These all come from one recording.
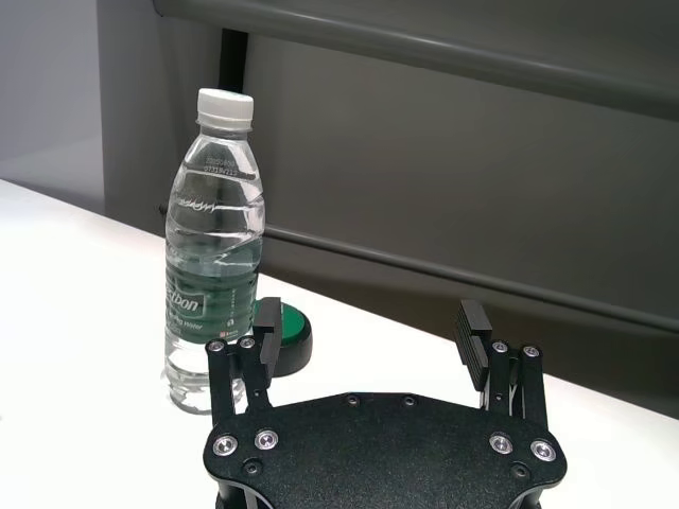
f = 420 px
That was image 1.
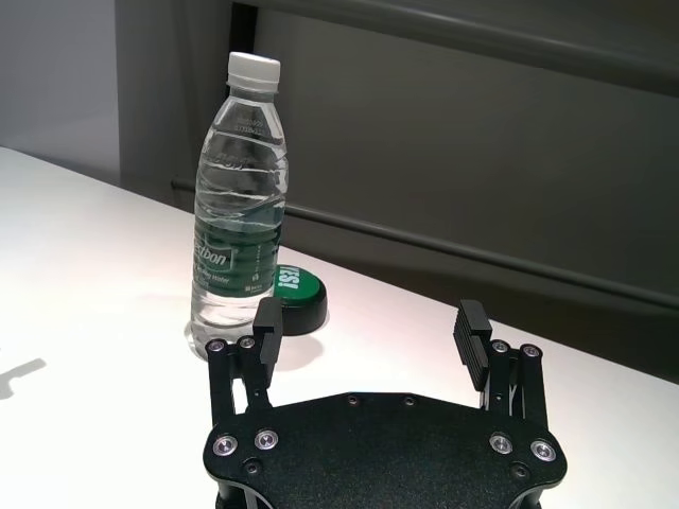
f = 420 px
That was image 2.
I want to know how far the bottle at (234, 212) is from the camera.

27.3 centimetres

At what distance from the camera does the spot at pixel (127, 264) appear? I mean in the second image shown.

43.5 centimetres

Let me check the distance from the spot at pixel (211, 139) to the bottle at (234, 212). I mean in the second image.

4.9 centimetres

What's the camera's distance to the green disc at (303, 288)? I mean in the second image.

39.2 centimetres

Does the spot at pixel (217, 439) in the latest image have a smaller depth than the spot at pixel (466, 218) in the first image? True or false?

true

